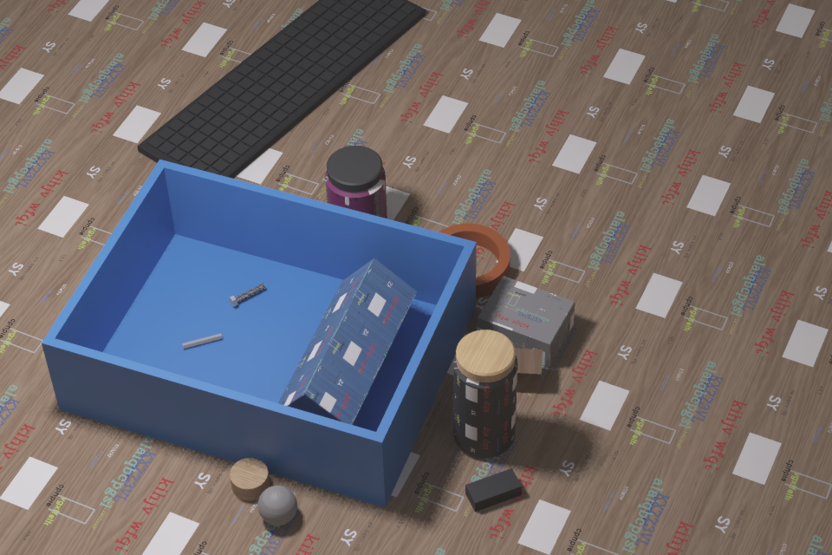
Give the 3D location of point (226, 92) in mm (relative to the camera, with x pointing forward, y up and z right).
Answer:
(2462, 244, -249)

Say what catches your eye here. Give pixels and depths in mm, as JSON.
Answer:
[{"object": "keyboard", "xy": [280, 84], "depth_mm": 2465}, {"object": "jar", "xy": [484, 394], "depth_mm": 1989}]

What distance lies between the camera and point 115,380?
2.05 m

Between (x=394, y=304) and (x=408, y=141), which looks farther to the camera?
(x=408, y=141)

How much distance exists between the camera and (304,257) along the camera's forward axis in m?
2.25

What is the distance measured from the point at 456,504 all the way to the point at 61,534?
0.43 m

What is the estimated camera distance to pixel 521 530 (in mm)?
2020

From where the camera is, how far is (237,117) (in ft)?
7.96

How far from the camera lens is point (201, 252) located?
229.0 cm

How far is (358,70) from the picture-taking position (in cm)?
249.8

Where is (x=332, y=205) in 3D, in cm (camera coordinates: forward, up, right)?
(217.8, 8.4, -9.7)

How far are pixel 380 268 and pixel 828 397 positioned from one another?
532mm

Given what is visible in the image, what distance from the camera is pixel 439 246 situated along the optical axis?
2.15m

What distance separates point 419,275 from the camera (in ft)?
7.21

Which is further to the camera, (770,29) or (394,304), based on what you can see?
(770,29)

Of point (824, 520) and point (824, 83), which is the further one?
point (824, 83)

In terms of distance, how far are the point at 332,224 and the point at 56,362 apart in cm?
35.9

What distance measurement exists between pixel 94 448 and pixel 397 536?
362 millimetres
